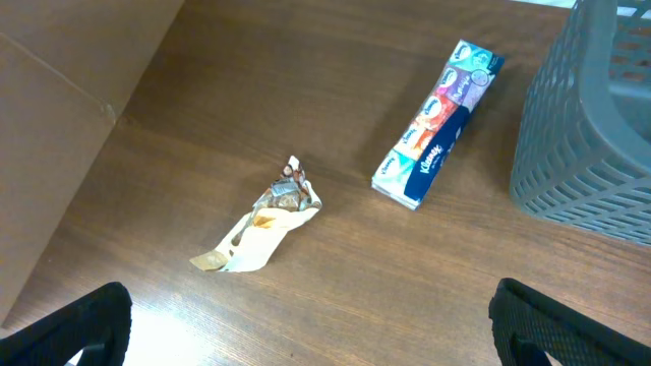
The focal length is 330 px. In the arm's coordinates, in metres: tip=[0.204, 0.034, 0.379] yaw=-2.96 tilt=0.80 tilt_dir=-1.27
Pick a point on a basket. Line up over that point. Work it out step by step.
Basket: pixel (582, 164)
Going straight down, the gripper lands at: (359, 298)
Offset right in the picture ≈ 0.190 m
Offset up in the picture ≈ 0.103 m
Picture right, in the arm's axes = (cos(yaw), sin(yaw)) = (cos(-2.96), sin(-2.96)) = (-0.984, -0.181)
Picture up, in the arm's axes = (-sin(yaw), cos(yaw)) = (0.181, -0.984)
Move = offset right × picture right + offset up × picture up = 0.190 × (-0.984, -0.181) + 0.103 × (0.181, -0.984) = (-0.168, -0.136) m
New position = tip + move = (0.204, 0.034) + (-0.168, -0.136) = (0.036, -0.102) m
Length of the move = √((-0.168)² + (-0.136)²) = 0.216 m
Lined up to begin with (within 0.02 m)? 0.216 ≥ 0.02, so no
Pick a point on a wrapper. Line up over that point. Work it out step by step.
Wrapper: pixel (288, 204)
Going straight down, the gripper lands at: (359, 298)
Offset right in the picture ≈ -0.091 m
Offset up in the picture ≈ 0.120 m
Picture right, in the arm's axes = (cos(yaw), sin(yaw)) = (cos(-2.96), sin(-2.96)) = (-0.984, -0.181)
Picture up, in the arm's axes = (-sin(yaw), cos(yaw)) = (0.181, -0.984)
Move = offset right × picture right + offset up × picture up = -0.091 × (-0.984, -0.181) + 0.120 × (0.181, -0.984) = (0.111, -0.102) m
New position = tip + move = (0.204, 0.034) + (0.111, -0.102) = (0.315, -0.068) m
Length of the move = √(0.111² + (-0.102)²) = 0.151 m
Lined up to begin with (within 0.02 m)? 0.151 ≥ 0.02, so no
